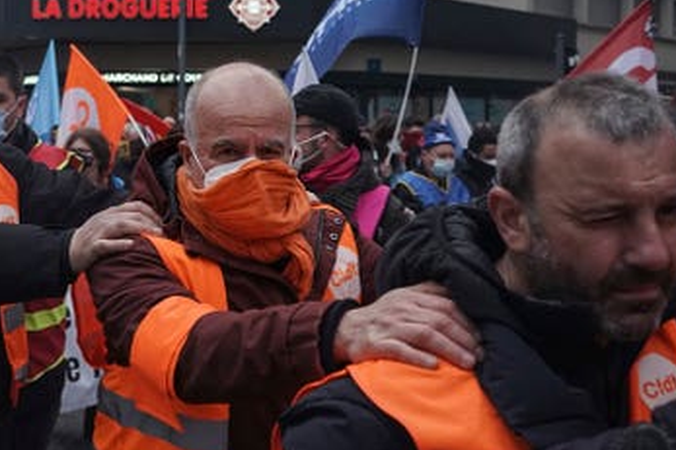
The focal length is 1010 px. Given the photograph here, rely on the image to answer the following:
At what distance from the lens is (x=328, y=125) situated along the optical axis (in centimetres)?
434

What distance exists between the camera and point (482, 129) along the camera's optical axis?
24.6 ft

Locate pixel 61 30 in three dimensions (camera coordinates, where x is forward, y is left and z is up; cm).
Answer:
(1911, 532, 376)

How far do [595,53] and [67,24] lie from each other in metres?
16.6

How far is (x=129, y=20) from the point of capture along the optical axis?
62.9ft

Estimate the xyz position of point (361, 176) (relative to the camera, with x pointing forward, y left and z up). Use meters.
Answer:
(4.43, -0.10, 0.21)

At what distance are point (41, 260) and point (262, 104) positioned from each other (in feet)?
2.07

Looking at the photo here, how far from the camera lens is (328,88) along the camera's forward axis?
175 inches

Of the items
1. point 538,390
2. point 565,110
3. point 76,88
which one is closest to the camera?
point 538,390

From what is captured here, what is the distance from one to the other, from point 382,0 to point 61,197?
2961 mm

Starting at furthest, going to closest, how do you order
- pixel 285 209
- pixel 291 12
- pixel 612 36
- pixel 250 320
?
pixel 291 12 → pixel 612 36 → pixel 285 209 → pixel 250 320

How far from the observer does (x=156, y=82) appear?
20.6 meters

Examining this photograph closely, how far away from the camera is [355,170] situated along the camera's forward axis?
439 centimetres

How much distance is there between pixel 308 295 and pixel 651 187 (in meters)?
1.08

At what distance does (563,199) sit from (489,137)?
6097mm

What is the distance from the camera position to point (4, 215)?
9.45ft

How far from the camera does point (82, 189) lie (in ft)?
10.4

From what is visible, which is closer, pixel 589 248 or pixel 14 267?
pixel 589 248

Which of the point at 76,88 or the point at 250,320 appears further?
the point at 76,88

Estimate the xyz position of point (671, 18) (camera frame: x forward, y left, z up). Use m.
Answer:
(31.12, -9.78, 6.11)

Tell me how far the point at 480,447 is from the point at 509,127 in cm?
54

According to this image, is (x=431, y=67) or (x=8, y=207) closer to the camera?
(x=8, y=207)

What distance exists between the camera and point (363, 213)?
14.7 feet
